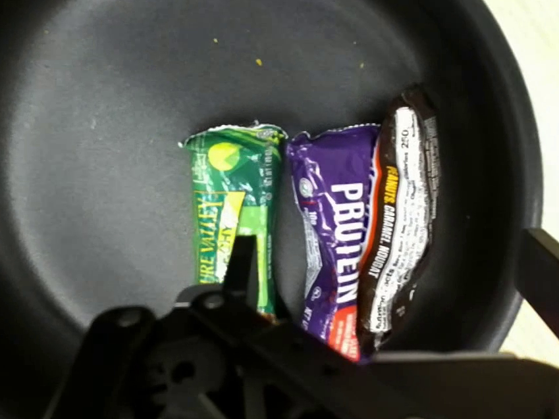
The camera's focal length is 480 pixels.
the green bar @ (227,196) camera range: 8.7 inches
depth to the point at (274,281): 10.5 inches
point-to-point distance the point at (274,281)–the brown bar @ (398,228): 3.0 inches
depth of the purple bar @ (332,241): 8.7 inches
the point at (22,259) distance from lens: 10.3 inches
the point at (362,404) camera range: 2.9 inches
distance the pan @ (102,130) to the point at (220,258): 3.5 inches
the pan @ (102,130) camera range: 9.6 inches
